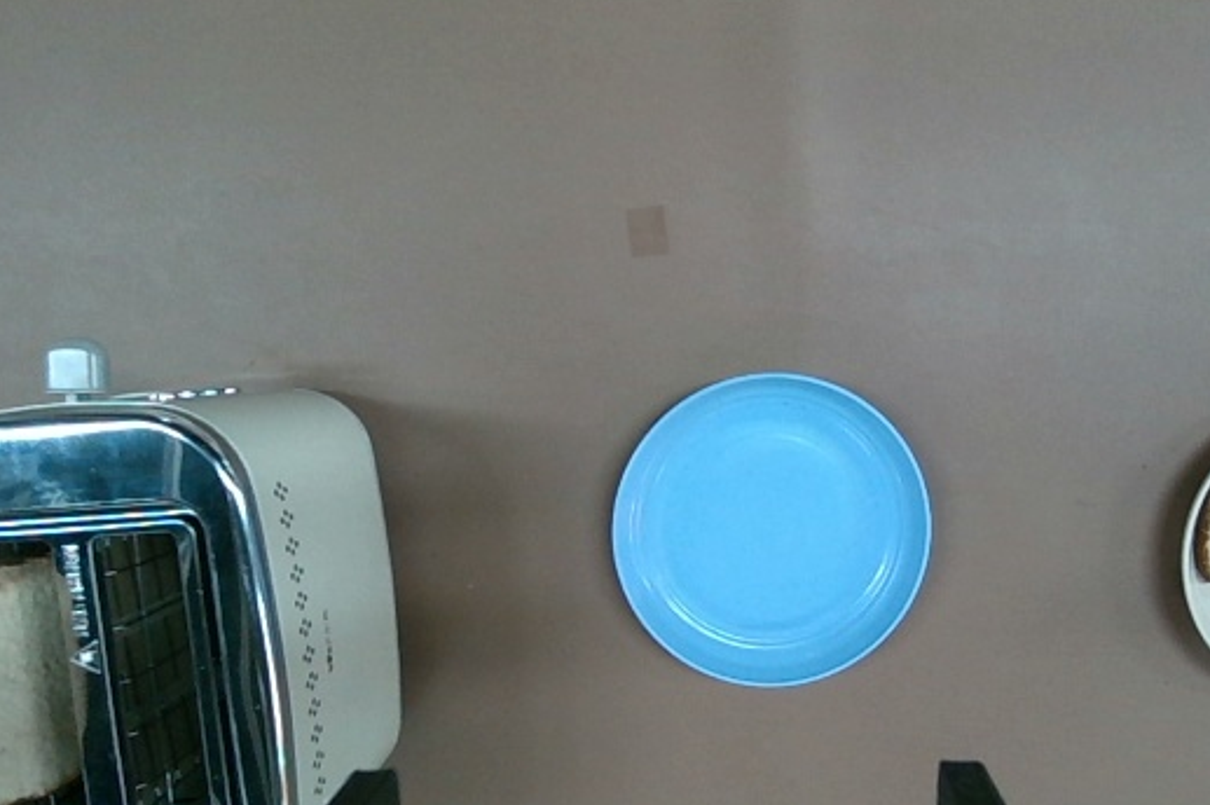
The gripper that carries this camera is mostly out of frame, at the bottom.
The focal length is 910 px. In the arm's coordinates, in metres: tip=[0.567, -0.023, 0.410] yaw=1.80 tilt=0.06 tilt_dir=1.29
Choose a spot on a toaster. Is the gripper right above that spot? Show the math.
Toaster: at (207, 520)
Spot straight below the gripper: (682, 466)
Gap right in the image ≈ -0.203 m
Gap up in the image ≈ 0.006 m (measured parallel to the ground, though from here the point appears below the landing spot)
Image right, in the arm's axes = (cos(yaw), sin(yaw)) = (cos(1.80), sin(1.80)) = (-0.227, 0.974)
Image up, in the arm's axes = (-sin(yaw), cos(yaw)) = (-0.974, -0.227)
Move = gap right · image right + gap up · image up = -0.203 · (-0.227, 0.974) + 0.006 · (-0.974, -0.227) = (0.040, -0.199) m
New position = tip + move = (0.567, -0.023) + (0.040, -0.199) = (0.607, -0.222) m
Distance to move = √(0.040² + (-0.199)²) = 0.203 m
Lined up (within 0.02 m)? 0.203 ≥ 0.02, so no
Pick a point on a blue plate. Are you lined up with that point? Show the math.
Blue plate: at (768, 525)
Spot straight below the gripper: (682, 466)
Gap right in the image ≈ 0.054 m
Gap up in the image ≈ -0.040 m
Image right, in the arm's axes = (cos(yaw), sin(yaw)) = (cos(1.80), sin(1.80)) = (-0.227, 0.974)
Image up, in the arm's axes = (-sin(yaw), cos(yaw)) = (-0.974, -0.227)
Move = gap right · image right + gap up · image up = 0.054 · (-0.227, 0.974) + (-0.040) · (-0.974, -0.227) = (0.027, 0.062) m
New position = tip + move = (0.567, -0.023) + (0.027, 0.062) = (0.594, 0.039) m
Distance to move = √(0.027² + 0.062²) = 0.068 m
Lined up (within 0.02 m)? 0.068 ≥ 0.02, so no
